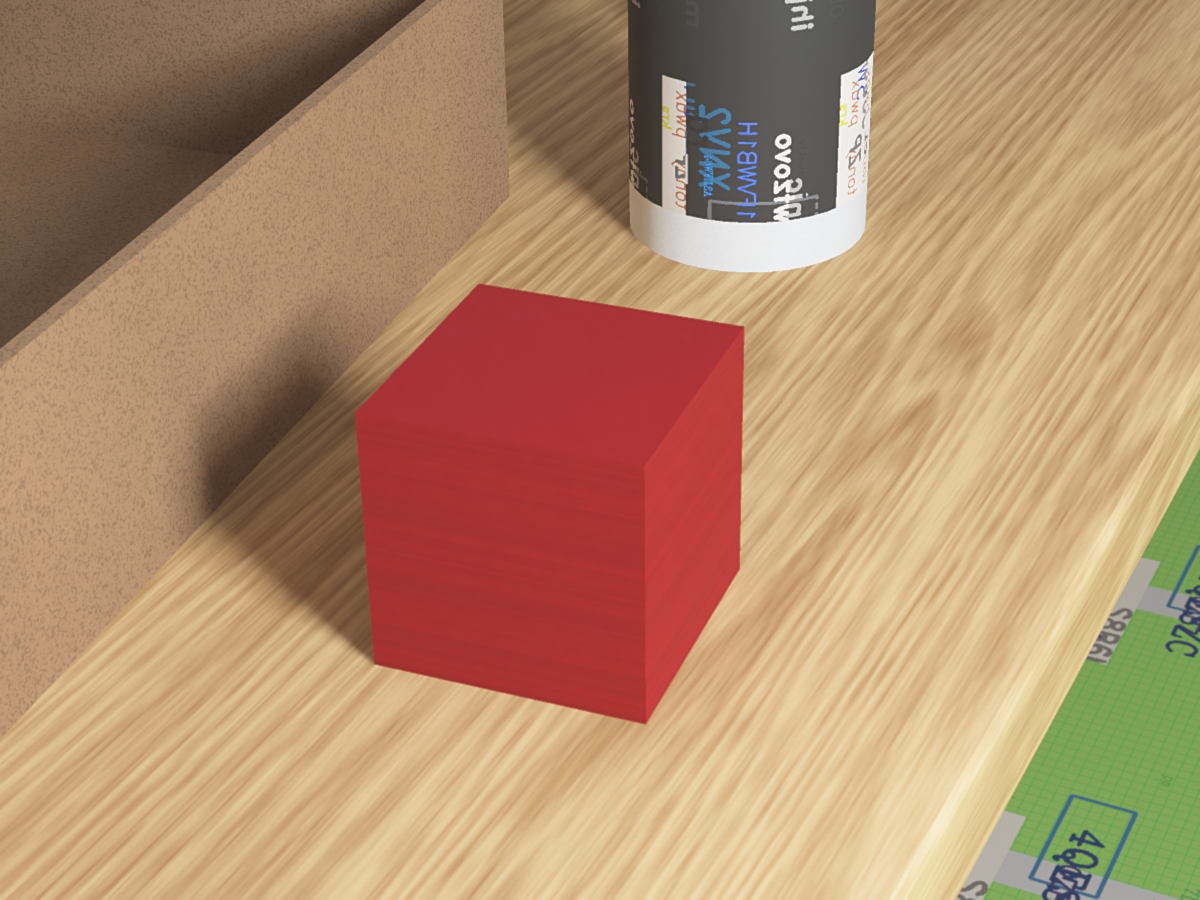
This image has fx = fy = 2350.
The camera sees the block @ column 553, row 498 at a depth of 45.5 cm.
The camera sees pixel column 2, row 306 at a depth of 63.4 cm.
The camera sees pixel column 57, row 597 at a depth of 48.6 cm.
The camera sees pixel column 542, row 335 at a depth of 49.0 cm.
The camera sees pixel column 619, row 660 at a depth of 46.9 cm.
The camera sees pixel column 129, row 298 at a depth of 49.4 cm.
